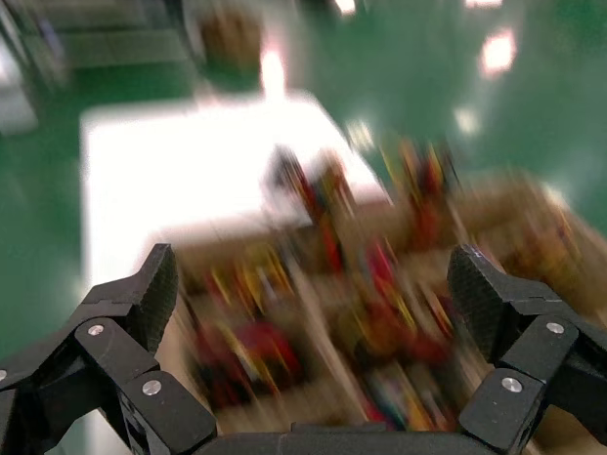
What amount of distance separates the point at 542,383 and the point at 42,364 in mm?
100

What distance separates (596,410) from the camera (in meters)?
0.10

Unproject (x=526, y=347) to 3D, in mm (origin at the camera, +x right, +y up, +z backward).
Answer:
(47, -25, -92)

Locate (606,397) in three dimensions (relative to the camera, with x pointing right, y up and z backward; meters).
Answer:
(0.064, -0.036, -0.093)

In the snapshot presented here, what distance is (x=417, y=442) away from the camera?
0.07 m

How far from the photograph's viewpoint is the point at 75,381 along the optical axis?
0.300ft

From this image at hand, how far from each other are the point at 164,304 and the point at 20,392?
0.05 meters

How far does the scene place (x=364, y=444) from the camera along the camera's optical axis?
66 mm

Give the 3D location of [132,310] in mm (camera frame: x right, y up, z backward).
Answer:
(-44, -21, -107)

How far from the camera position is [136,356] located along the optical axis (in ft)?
0.29

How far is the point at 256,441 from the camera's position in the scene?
0.218 feet

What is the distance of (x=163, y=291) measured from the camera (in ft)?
0.43

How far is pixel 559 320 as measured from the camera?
0.10 meters

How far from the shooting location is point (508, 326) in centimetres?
11.3
